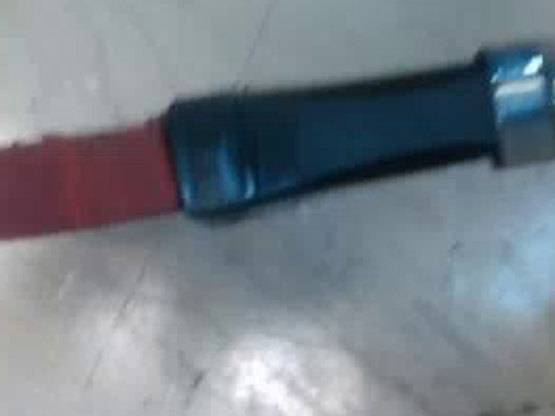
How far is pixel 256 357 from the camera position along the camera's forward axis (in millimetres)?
305

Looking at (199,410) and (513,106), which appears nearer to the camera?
(513,106)

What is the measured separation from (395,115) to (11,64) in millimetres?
102

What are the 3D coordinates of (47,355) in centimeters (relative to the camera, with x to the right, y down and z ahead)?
(-5.5, 3.6, 32.0)

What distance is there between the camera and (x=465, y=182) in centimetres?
29.0

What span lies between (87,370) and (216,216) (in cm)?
6.0

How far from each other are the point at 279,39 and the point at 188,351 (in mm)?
77

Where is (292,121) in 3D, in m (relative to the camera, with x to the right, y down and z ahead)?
(0.003, -0.018, 0.274)

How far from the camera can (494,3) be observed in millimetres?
288

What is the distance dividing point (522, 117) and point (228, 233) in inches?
3.12

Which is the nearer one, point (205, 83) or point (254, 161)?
point (254, 161)

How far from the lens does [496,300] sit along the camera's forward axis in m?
0.289

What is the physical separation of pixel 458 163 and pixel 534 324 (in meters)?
0.043

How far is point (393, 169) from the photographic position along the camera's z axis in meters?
0.274

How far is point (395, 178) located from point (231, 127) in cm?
4.2

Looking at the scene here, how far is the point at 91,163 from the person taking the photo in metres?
0.289

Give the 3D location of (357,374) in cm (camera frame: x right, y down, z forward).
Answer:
(1.8, 3.9, 29.8)

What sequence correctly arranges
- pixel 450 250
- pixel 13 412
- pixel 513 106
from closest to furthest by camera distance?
pixel 513 106 < pixel 450 250 < pixel 13 412

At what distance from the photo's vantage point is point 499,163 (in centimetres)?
27.1

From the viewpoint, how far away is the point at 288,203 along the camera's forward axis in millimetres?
302

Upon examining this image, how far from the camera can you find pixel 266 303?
0.998ft

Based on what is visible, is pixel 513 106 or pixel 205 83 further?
pixel 205 83

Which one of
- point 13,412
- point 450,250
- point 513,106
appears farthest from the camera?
point 13,412
